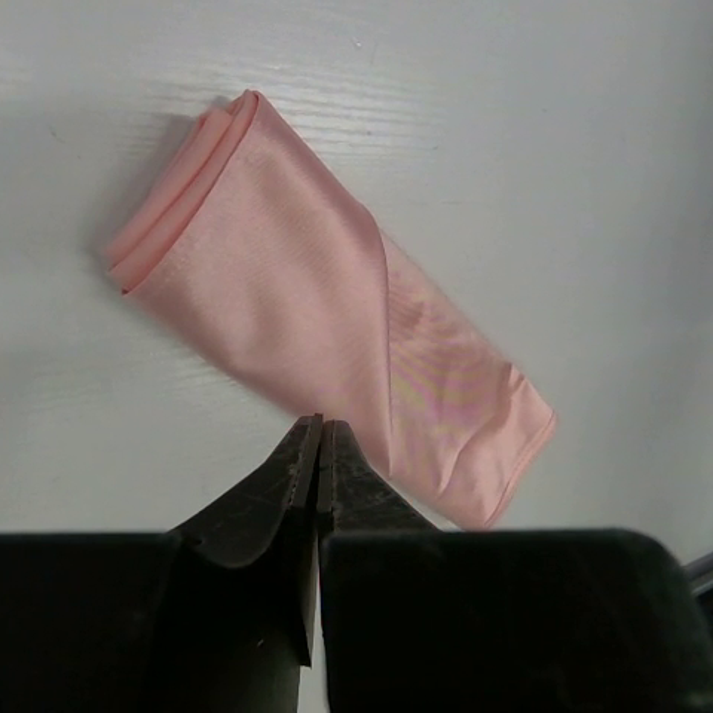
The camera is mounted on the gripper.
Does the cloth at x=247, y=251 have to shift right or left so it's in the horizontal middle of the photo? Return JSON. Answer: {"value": "right"}
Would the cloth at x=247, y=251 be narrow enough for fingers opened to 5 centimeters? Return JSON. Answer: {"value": false}
